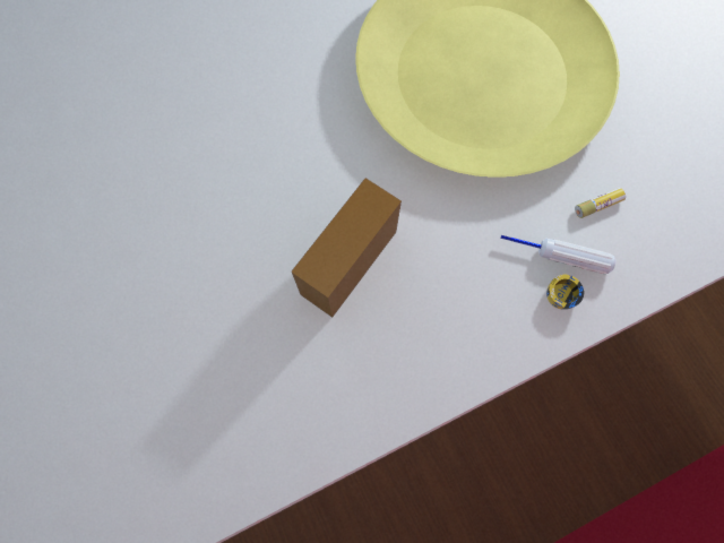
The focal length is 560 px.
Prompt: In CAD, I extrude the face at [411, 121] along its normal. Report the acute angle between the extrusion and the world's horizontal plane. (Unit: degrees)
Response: Approximately 65°.

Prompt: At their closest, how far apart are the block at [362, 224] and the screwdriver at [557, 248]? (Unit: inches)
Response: Approximately 4 in.

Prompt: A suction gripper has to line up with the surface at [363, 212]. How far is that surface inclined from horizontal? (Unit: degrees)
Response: Approximately 0°.

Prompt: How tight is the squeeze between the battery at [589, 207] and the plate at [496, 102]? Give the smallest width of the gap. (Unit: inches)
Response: Approximately 2 in.

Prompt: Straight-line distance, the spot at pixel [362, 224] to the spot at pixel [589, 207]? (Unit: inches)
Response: Approximately 9 in.

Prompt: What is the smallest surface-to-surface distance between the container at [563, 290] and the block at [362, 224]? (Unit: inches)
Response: Approximately 6 in.

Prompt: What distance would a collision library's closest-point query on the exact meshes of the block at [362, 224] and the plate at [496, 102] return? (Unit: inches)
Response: Approximately 3 in.

